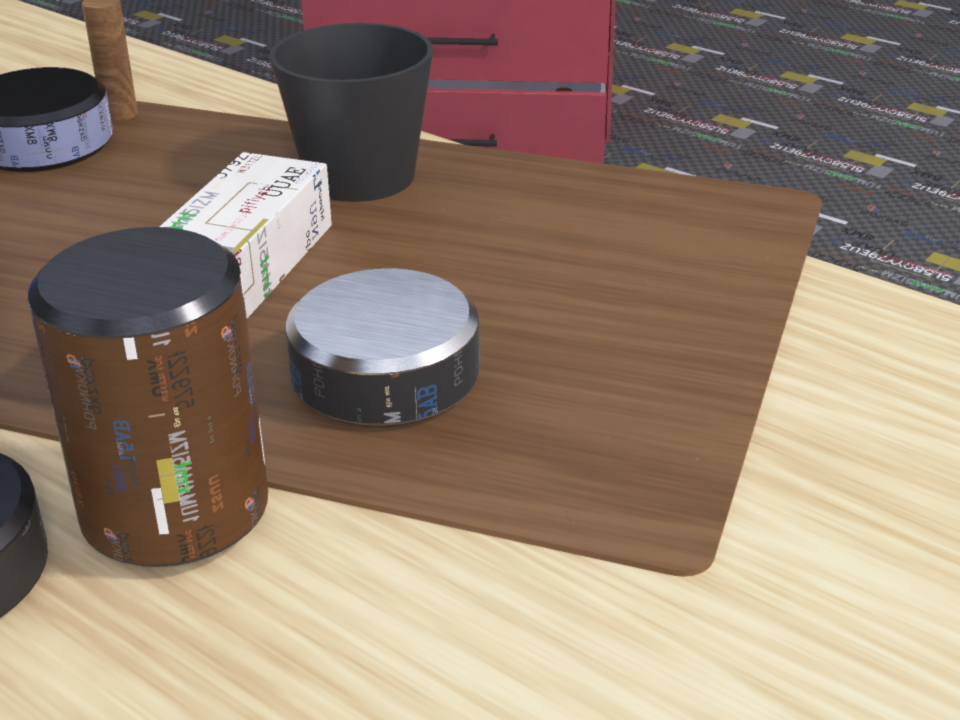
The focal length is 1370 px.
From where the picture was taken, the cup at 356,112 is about 73 centimeters away.
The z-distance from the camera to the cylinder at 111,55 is 85 centimeters.
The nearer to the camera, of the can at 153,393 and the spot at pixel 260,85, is the can at 153,393.
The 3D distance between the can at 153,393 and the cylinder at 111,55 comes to 44 centimeters.
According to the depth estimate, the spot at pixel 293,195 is 69 centimeters from the camera.
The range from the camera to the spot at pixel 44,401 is 61 centimeters.
